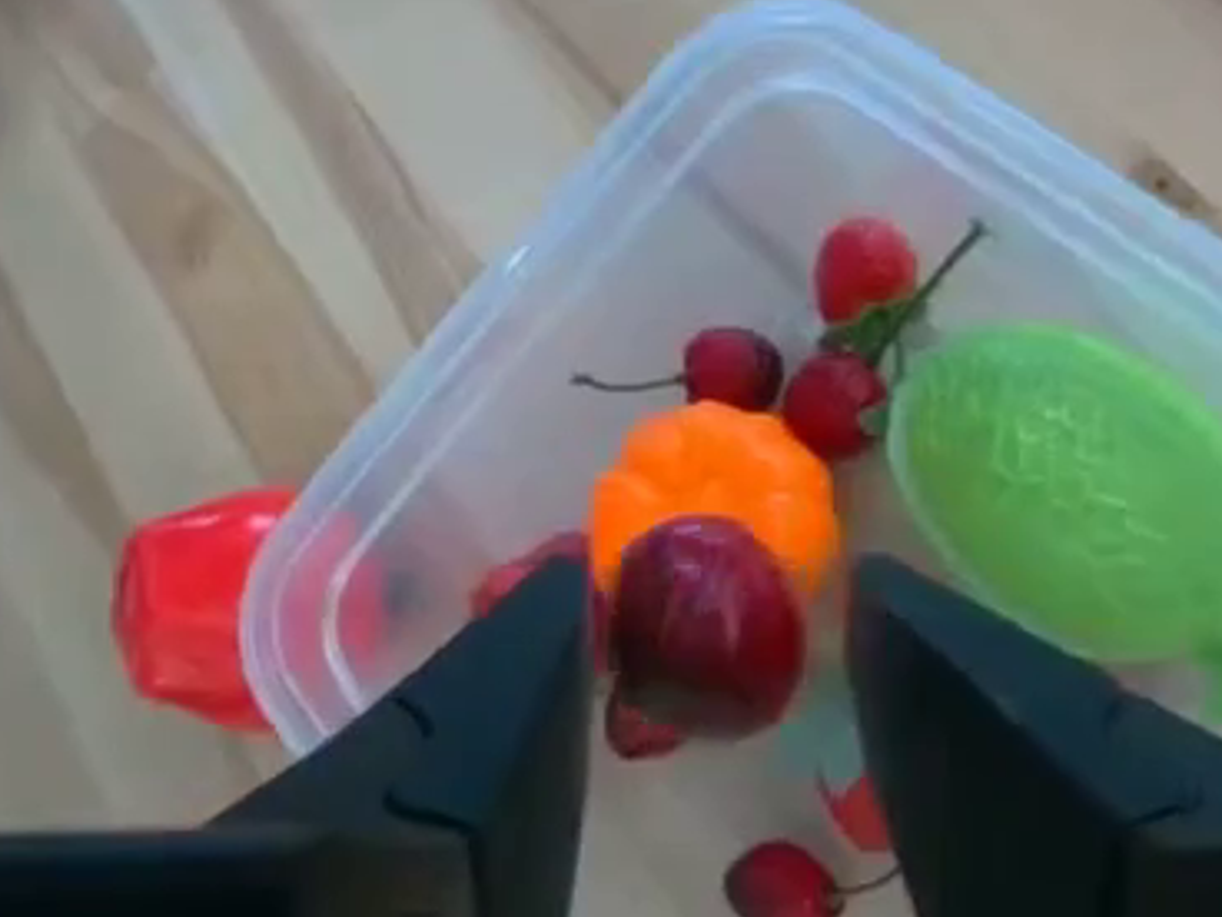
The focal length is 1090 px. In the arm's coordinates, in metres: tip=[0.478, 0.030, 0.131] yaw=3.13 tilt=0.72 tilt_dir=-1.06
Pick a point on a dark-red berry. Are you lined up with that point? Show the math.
Dark-red berry: pixel (705, 619)
Where the gripper would land, going straight down: (749, 598)
Error right in the image ≈ -0.005 m
Error up in the image ≈ -0.002 m
Image right, in the arm's axes = (cos(yaw), sin(yaw)) = (cos(3.13), sin(3.13)) = (-1.000, 0.012)
Image up, in the arm's axes = (-sin(yaw), cos(yaw)) = (-0.012, -1.000)
Move = error right × image right + error up × image up = -0.005 × (-1.000, 0.012) + (-0.002) × (-0.012, -1.000) = (0.005, 0.002) m
Goal = tip + move = (0.478, 0.030) + (0.005, 0.002) = (0.483, 0.032) m
Distance to move = √(0.005² + 0.002²) = 0.005 m
Lined up (within 0.02 m)? 0.005 < 0.02, so yes
